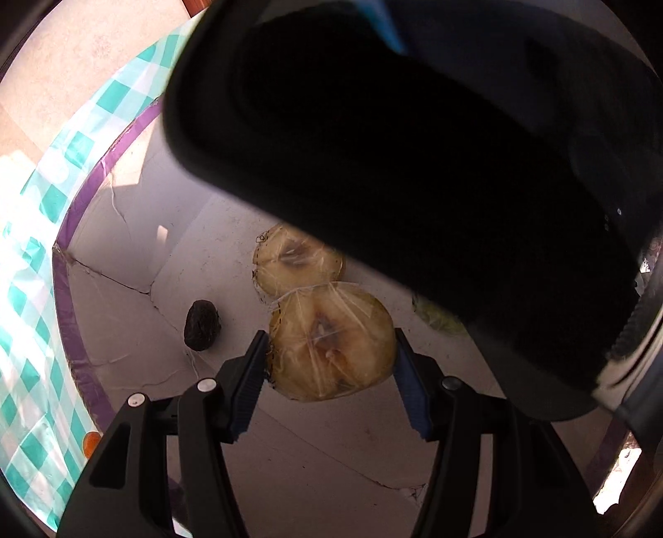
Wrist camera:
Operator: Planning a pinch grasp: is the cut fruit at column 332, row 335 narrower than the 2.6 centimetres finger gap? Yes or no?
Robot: no
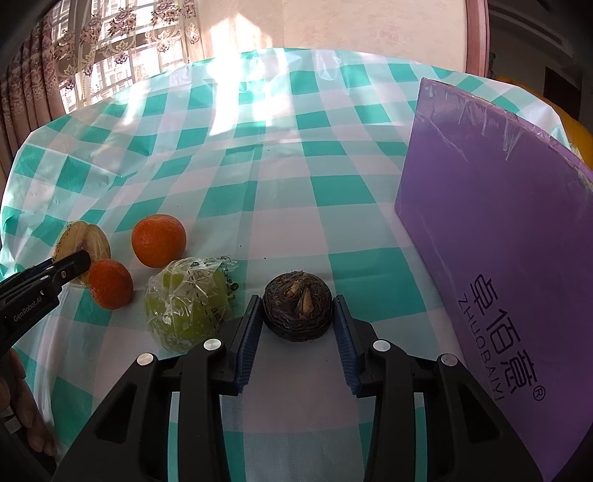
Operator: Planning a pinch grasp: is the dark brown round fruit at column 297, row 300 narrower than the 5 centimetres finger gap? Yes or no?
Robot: yes
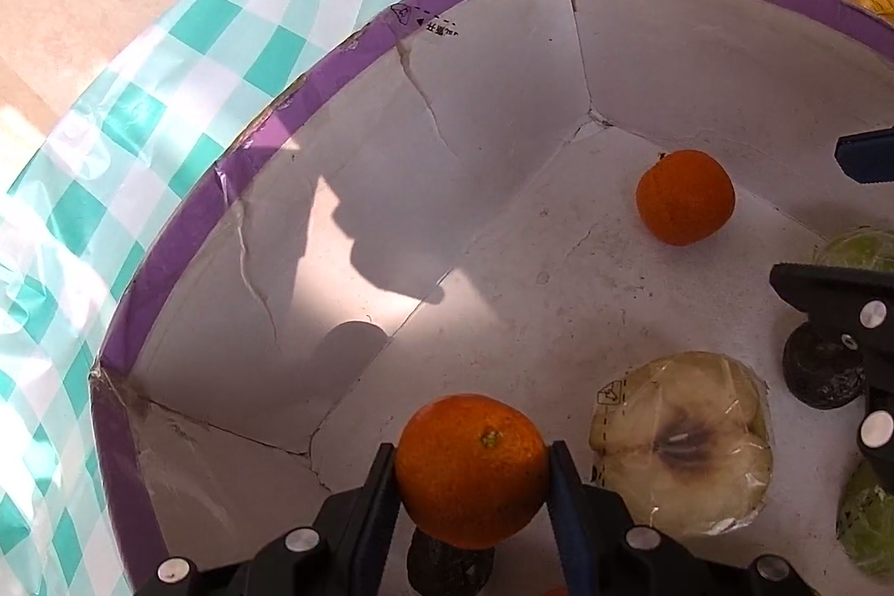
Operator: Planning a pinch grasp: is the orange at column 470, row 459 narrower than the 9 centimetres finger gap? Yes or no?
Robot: yes
